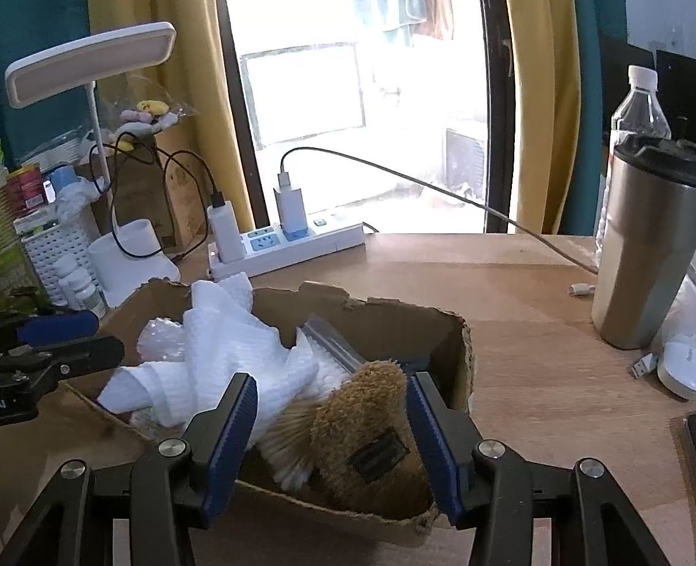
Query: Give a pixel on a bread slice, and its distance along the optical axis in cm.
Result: There isn't a bread slice in this view.
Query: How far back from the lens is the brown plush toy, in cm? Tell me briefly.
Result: About 14 centimetres from the camera.
